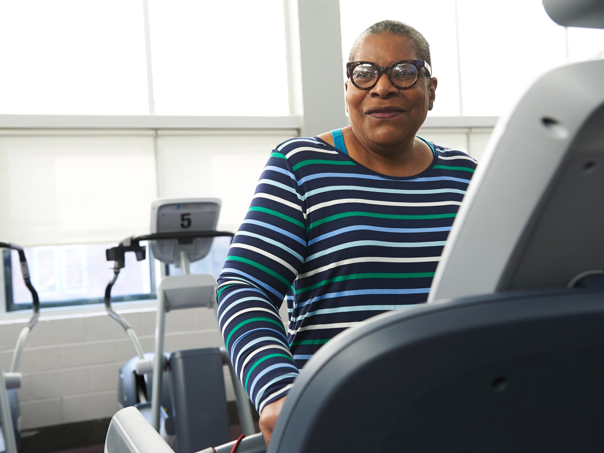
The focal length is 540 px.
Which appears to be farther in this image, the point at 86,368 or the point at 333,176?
the point at 86,368

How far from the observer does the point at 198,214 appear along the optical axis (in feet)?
9.09

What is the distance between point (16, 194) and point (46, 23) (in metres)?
1.32

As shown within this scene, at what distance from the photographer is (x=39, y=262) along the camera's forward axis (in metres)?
3.97

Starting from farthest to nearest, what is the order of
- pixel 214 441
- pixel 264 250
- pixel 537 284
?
pixel 214 441, pixel 264 250, pixel 537 284

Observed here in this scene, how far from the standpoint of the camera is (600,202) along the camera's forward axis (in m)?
0.36

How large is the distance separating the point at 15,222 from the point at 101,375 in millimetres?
1266

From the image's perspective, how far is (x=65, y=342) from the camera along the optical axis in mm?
3763

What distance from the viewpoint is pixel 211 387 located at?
2.65 metres

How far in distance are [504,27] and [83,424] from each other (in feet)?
16.3

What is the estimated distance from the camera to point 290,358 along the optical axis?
62 cm

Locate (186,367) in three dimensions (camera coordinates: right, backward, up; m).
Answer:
(-0.57, -2.64, -0.69)

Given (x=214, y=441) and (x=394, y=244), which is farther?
(x=214, y=441)

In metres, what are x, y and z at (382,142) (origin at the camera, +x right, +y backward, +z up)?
(0.13, -0.91, 0.14)

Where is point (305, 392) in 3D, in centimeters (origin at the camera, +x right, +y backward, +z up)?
(0, -34, -10)

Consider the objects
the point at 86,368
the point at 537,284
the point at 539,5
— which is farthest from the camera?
the point at 539,5

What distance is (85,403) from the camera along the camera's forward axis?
3784mm

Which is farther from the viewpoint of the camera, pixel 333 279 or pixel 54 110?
pixel 54 110

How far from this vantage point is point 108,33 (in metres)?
4.19

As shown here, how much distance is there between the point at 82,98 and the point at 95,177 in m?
0.63

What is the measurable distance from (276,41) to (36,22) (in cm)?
188

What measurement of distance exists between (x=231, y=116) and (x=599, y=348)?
415cm

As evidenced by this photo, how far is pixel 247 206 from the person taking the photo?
14.3 feet
